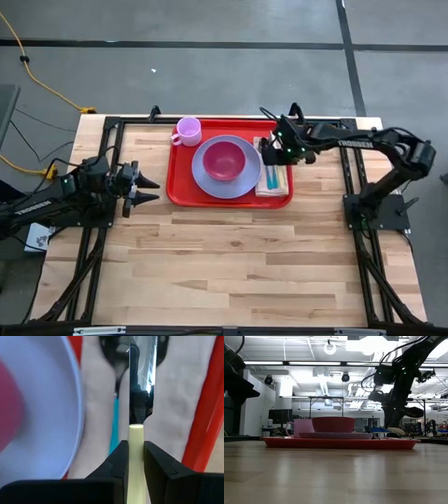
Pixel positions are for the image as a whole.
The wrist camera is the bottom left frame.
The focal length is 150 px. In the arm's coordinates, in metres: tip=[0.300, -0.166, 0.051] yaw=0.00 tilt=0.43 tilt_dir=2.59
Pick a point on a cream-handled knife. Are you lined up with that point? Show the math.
Cream-handled knife: at (140, 387)
Going straight down, the gripper lands at: (146, 433)
Offset right in the picture ≈ 0.003 m
Offset up in the picture ≈ 0.042 m
Picture right, in the arm's axes = (cos(yaw), sin(yaw)) = (cos(0.00), sin(0.00)) = (1.000, 0.000)
Picture up, in the arm's axes = (-sin(yaw), cos(yaw)) = (0.000, 1.000)
Move = offset right × picture right + offset up × picture up = 0.003 × (1.000, 0.000) + 0.042 × (0.000, 1.000) = (0.003, 0.042) m
New position = tip + move = (0.300, -0.166) + (0.003, 0.042) = (0.303, -0.124) m
Distance to move = √(0.003² + 0.042²) = 0.042 m
Lined up (within 0.02 m)? 0.042 ≥ 0.02, so no
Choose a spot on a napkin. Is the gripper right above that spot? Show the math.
Napkin: at (176, 406)
Going straight down, the gripper lands at: (146, 433)
Offset right in the picture ≈ 0.027 m
Offset up in the picture ≈ 0.028 m
Picture right, in the arm's axes = (cos(yaw), sin(yaw)) = (cos(0.00), sin(0.00)) = (1.000, 0.000)
Picture up, in the arm's axes = (-sin(yaw), cos(yaw)) = (0.000, 1.000)
Move = offset right × picture right + offset up × picture up = 0.027 × (1.000, 0.000) + 0.028 × (0.000, 1.000) = (0.027, 0.028) m
New position = tip + move = (0.300, -0.166) + (0.027, 0.028) = (0.327, -0.138) m
Distance to move = √(0.027² + 0.028²) = 0.039 m
Lined up (within 0.02 m)? 0.039 ≥ 0.02, so no
